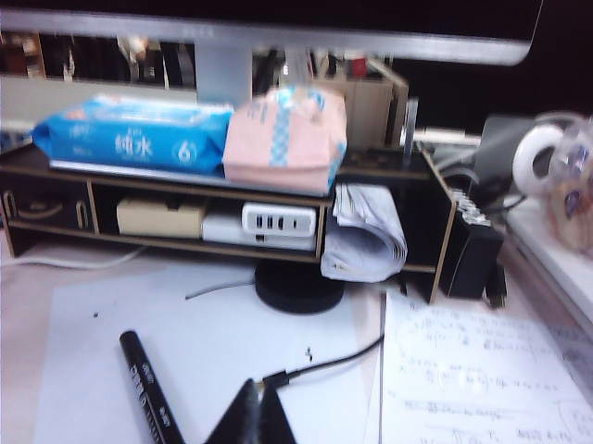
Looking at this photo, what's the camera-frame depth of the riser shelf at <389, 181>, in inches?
About 20.2 in.
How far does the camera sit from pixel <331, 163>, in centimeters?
About 41.0 cm.
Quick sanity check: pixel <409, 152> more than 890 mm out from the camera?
No.
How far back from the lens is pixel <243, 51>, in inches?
About 20.6 in.
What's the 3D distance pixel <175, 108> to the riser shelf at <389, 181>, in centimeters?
About 26.9 cm.
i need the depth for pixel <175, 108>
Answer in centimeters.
About 49.6 cm.
